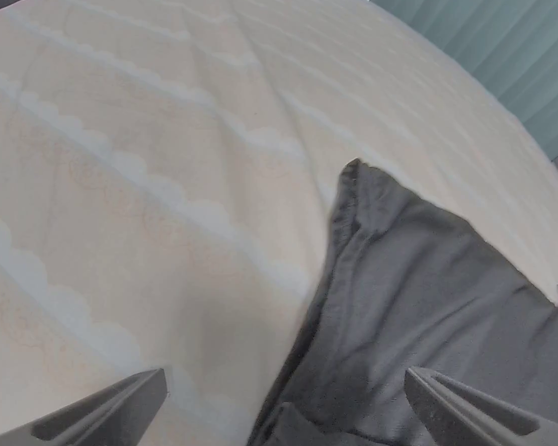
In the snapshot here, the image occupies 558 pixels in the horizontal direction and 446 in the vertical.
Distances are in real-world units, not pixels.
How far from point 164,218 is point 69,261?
0.171 ft

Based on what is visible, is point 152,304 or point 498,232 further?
point 498,232

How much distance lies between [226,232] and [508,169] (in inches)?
22.02

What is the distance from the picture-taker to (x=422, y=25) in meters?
1.011

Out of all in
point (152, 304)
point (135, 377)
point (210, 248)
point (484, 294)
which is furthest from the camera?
point (484, 294)

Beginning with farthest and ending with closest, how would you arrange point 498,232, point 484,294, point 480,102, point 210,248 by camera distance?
point 480,102
point 498,232
point 484,294
point 210,248

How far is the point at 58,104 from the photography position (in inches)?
5.61

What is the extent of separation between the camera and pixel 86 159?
13.1 cm

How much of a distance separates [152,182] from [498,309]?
0.277 meters

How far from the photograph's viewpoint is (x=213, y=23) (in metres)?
0.262

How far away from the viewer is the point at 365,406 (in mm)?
106

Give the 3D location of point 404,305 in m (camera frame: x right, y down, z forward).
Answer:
(0.077, 0.050, 0.145)

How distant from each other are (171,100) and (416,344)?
0.231m

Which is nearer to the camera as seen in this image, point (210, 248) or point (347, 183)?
point (210, 248)

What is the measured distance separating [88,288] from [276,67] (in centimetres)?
25.3

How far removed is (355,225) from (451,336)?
0.333 feet

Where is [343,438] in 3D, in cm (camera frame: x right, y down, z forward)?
(3.0, 9.9, 9.5)

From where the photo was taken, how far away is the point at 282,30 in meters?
0.315

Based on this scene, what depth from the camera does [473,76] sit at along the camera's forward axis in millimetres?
1056

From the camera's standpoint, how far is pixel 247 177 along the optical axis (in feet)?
0.529

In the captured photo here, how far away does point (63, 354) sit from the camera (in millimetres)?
83

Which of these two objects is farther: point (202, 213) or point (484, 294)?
point (484, 294)

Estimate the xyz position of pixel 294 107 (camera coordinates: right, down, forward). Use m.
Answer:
(0.013, -0.101, 0.219)
